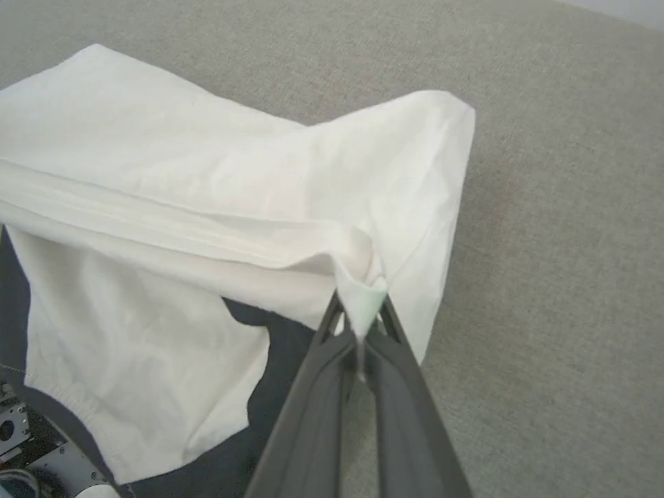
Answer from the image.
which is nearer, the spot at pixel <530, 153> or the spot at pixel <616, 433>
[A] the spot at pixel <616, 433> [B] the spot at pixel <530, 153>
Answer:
[A]
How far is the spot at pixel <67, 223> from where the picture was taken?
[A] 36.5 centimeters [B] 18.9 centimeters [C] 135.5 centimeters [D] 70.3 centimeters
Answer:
[B]
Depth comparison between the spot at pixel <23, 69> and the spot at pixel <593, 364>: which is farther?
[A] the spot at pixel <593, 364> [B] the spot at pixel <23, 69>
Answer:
[B]
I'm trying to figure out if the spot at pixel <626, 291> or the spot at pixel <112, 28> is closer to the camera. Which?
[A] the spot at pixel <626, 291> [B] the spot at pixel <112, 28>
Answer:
[A]
